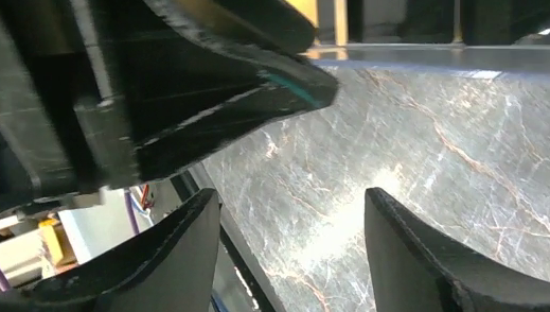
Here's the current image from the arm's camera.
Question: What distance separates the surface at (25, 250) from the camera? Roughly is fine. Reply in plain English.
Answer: In this image, the depth of the surface at (25, 250) is roughly 340 centimeters.

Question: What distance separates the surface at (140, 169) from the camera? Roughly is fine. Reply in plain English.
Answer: In this image, the depth of the surface at (140, 169) is roughly 14 centimeters.

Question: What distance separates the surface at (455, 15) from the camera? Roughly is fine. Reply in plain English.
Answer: In this image, the depth of the surface at (455, 15) is roughly 17 centimeters.

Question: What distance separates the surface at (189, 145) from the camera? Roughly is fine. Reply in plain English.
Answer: In this image, the depth of the surface at (189, 145) is roughly 15 centimeters.

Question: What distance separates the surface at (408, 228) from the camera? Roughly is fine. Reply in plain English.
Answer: In this image, the depth of the surface at (408, 228) is roughly 10 centimeters.

